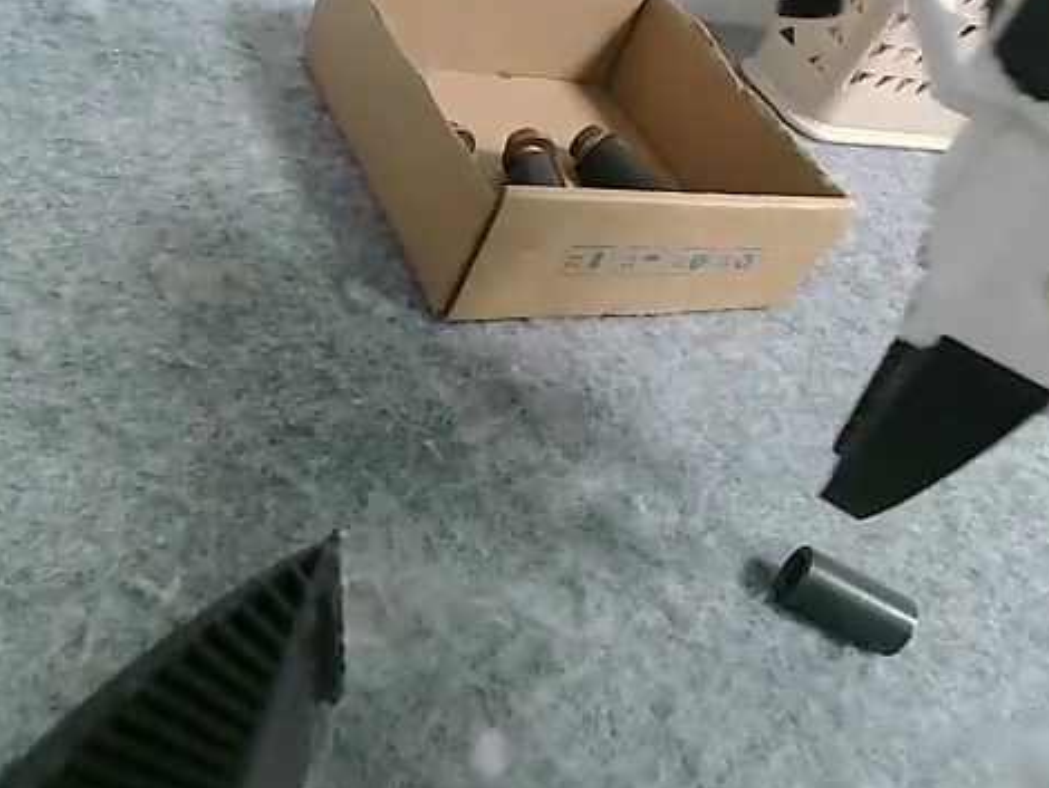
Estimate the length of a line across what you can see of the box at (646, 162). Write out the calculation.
Physical size ≈ 18.5 cm
Endpoints: (333, 117), (839, 190)
Size in pixels = sqrt((839 - 333)^2 + (190 - 117)^2) = 511 px
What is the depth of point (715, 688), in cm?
25.7
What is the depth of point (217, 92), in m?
0.366
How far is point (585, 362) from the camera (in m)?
0.330
